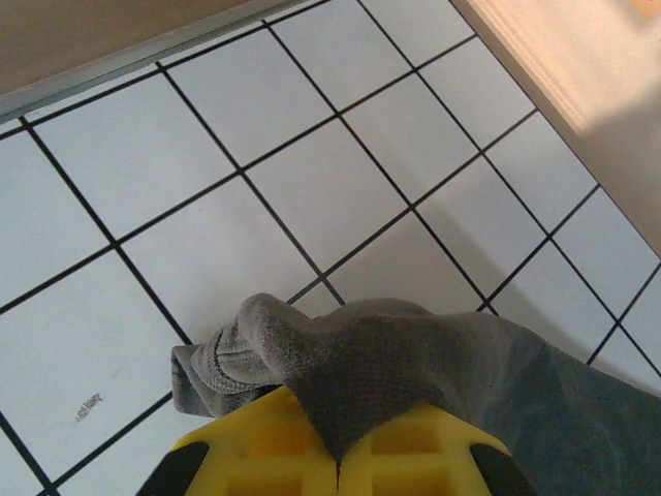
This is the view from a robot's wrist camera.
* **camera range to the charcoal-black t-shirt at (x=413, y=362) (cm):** 8.4
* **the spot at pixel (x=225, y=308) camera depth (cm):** 27.4
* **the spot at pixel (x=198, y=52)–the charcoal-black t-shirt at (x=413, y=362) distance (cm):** 32.1
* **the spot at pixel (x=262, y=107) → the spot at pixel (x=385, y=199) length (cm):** 12.3
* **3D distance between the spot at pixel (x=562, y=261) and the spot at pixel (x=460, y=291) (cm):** 11.7
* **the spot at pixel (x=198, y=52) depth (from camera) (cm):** 32.1
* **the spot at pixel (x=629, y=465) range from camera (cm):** 32.5
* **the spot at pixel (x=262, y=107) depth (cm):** 32.5
